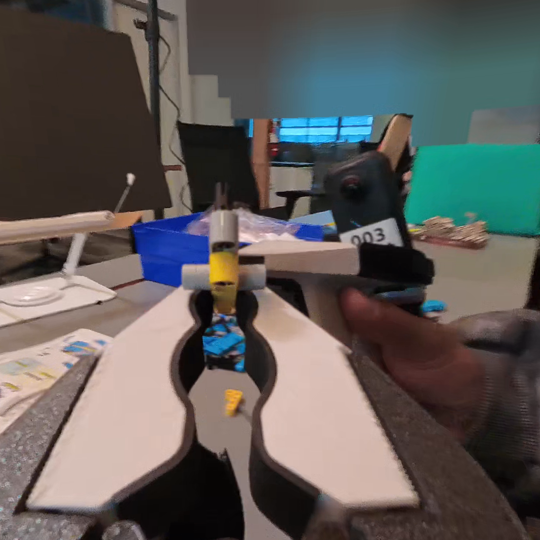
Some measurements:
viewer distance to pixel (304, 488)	6 centimetres
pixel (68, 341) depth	47 centimetres
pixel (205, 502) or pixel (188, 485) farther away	Pixel (205, 502)
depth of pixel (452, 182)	138 centimetres
